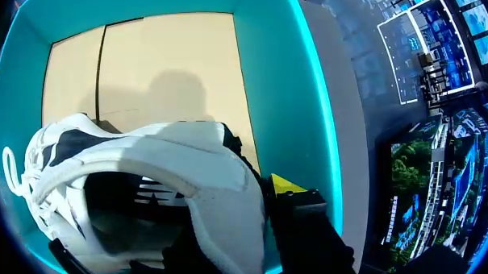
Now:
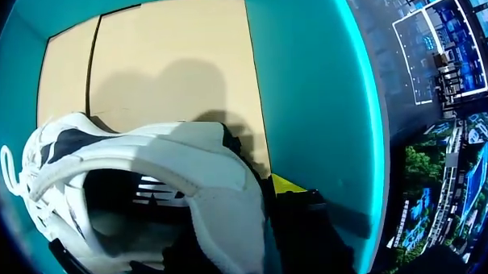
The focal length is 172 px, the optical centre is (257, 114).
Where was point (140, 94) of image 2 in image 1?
[143, 99]
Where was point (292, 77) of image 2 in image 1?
[271, 86]
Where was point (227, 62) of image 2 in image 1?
[217, 72]
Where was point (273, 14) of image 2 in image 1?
[257, 33]
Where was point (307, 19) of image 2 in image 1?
[282, 41]
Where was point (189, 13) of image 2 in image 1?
[185, 27]
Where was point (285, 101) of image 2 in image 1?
[266, 104]
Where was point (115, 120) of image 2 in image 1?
[120, 122]
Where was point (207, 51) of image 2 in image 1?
[201, 62]
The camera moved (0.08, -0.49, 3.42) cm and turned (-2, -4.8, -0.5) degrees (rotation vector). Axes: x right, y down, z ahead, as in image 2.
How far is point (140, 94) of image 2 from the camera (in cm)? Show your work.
Same point in image 1: (143, 99)
Lens distortion: too large to triangulate
Estimated depth ≈ 15.0 cm
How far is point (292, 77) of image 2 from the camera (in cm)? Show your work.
Same point in image 1: (271, 86)
Lens distortion: small
With the camera's turn undone = (271, 86) rotated by (2, 4.8, 0.5) degrees = (286, 80)
Disparity in x = 286 − 292 = -6 px, too small to triangulate
Estimated depth ≈ 12.3 cm
